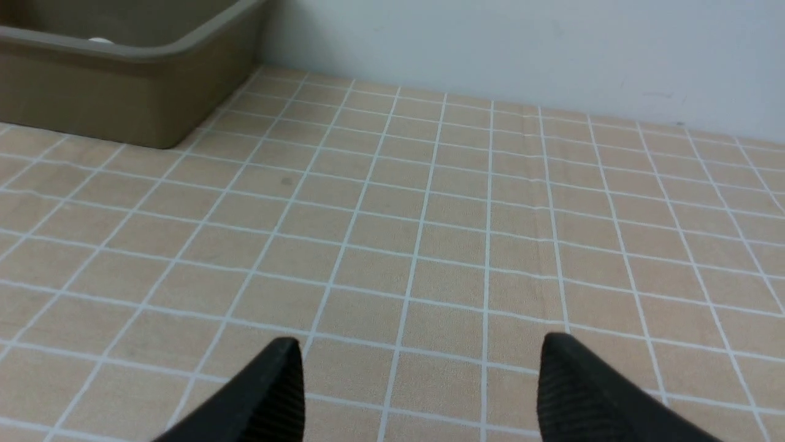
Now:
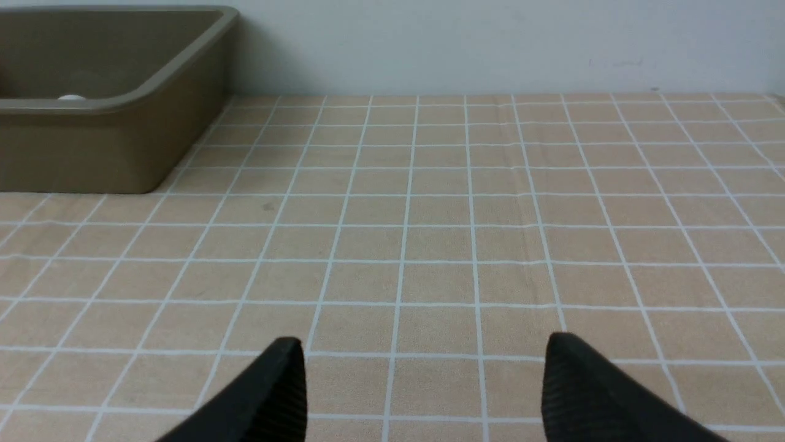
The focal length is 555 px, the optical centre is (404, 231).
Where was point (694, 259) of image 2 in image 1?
[703, 297]
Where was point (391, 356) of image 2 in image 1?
[396, 348]
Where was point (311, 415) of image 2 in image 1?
[311, 396]
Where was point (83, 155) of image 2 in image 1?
[109, 101]
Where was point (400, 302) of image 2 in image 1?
[409, 296]
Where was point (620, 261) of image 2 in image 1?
[631, 289]
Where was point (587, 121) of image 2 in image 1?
[611, 145]
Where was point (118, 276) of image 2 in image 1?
[130, 228]
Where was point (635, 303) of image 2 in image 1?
[641, 332]
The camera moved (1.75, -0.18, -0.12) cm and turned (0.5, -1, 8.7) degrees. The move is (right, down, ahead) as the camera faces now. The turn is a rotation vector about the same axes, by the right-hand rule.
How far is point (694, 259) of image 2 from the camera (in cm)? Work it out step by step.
In image 1: (703, 297)
Lens distortion: small
Corrected for the turn = (703, 297) rotated by (-0.5, 1, -8.7) degrees = (723, 255)
Disparity in x = 723 - 694 = 29 px
Pixels from centre = 723 - 404 = 319 px
Depth = (focal length * move right - pixels from centre * move ahead) / disparity = (555 * 1.75 - 319 * (-0.12)) / 29 = (971.25 - (-38.28)) / 29 = 1009.53 / 29 = 34.8 cm
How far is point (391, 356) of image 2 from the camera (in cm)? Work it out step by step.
In image 1: (396, 348)
Lens distortion: small
Corrected for the turn = (396, 348) rotated by (-0.5, 1, -8.7) degrees = (424, 352)
Disparity in x = 424 - 391 = 33 px
Pixels from centre = 424 - 404 = 20 px
Depth = (focal length * move right - pixels from centre * move ahead) / disparity = (555 * 1.75 - 20 * (-0.12)) / 33 = (971.25 - (-2.4)) / 33 = 973.65 / 33 = 29.5 cm
